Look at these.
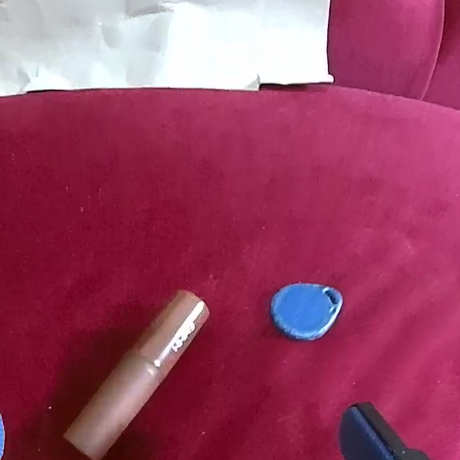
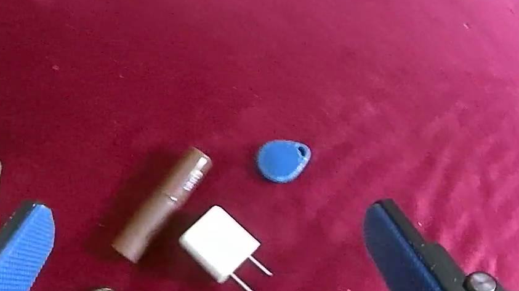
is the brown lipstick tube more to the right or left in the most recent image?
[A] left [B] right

[A]

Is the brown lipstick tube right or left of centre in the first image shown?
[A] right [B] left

[B]

